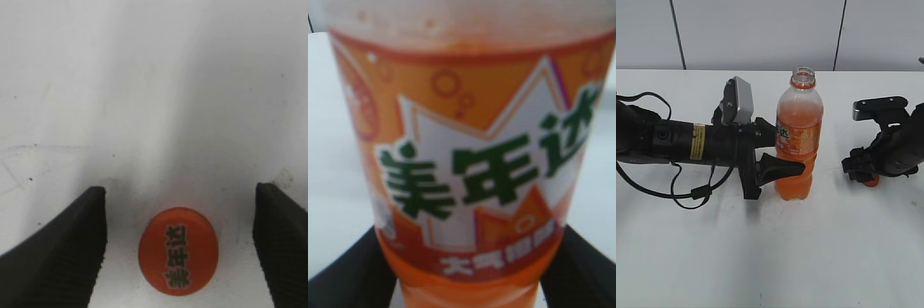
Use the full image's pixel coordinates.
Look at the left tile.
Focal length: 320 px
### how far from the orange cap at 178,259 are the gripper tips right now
0.018 m

